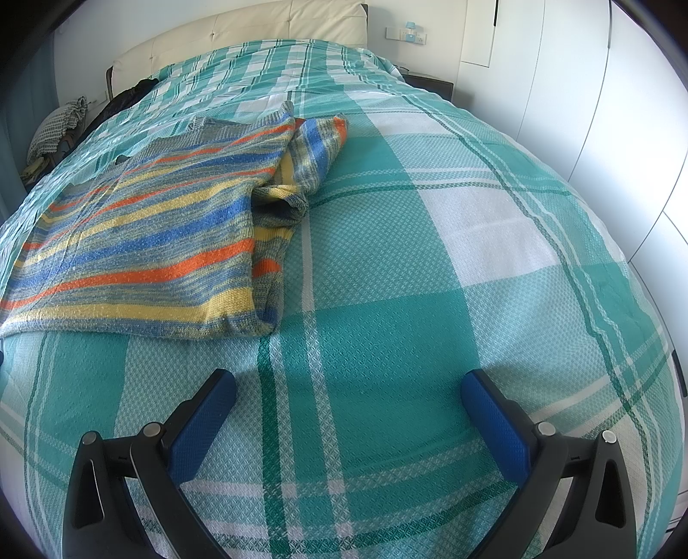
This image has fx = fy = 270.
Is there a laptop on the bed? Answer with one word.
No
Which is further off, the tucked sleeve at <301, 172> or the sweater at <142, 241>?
The tucked sleeve.
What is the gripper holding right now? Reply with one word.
Nothing
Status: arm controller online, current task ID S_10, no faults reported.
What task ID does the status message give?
The task ID is S_10.
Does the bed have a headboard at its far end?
Yes, a cream one.
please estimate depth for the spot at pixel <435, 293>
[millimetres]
113mm.
